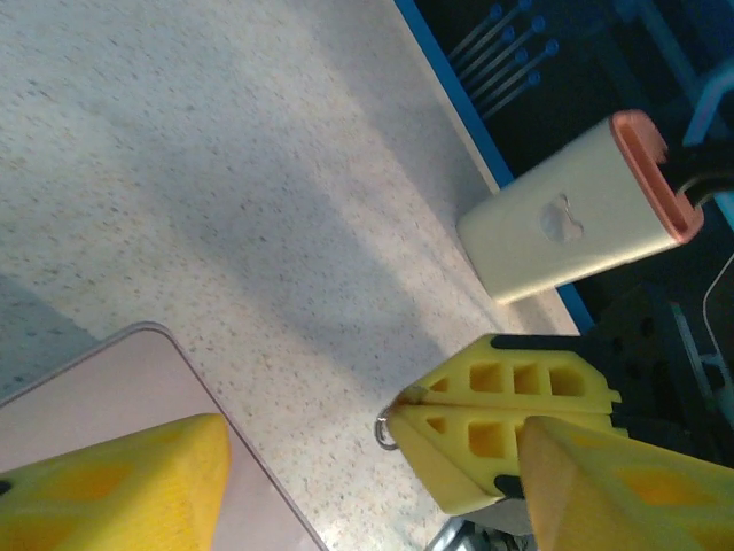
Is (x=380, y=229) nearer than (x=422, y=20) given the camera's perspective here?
Yes

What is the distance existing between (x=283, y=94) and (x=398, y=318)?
0.829 feet

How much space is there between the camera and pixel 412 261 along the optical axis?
47.5 cm

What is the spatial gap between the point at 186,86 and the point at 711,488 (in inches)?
16.89

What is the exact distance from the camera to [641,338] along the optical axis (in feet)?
0.49

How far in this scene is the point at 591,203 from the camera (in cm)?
41.8

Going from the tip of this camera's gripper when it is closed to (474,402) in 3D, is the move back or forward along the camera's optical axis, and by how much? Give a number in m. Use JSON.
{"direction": "forward", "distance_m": 0.042}

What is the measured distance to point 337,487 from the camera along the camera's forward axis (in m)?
0.34

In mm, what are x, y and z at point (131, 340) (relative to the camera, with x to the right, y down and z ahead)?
(-113, 31, 212)

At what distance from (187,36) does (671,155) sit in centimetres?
47.9

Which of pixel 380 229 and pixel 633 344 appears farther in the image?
pixel 380 229

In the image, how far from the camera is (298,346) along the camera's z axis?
36.0cm

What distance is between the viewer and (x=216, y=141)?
0.38 metres

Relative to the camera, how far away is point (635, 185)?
385 mm

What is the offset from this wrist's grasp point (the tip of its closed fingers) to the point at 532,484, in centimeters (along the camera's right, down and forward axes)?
(3.1, 0.6, -0.7)

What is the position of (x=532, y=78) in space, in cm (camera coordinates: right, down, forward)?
(23.4, -27.7, 62.6)

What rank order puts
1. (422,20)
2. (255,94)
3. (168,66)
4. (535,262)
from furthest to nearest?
(422,20) → (535,262) → (255,94) → (168,66)

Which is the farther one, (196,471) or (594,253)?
(594,253)

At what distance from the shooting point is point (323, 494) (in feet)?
1.08

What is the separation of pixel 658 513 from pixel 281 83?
0.47m

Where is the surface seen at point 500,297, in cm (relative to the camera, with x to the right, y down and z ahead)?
(15.9, 2.7, 53.0)

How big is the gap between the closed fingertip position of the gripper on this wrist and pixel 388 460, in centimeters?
30.4

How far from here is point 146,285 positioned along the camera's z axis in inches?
12.12

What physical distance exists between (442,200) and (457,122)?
158 mm

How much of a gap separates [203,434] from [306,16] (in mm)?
551

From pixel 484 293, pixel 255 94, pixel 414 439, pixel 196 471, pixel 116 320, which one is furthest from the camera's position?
pixel 484 293

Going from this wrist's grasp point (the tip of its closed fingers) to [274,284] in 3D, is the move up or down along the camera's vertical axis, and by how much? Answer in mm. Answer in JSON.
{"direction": "up", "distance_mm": 27}
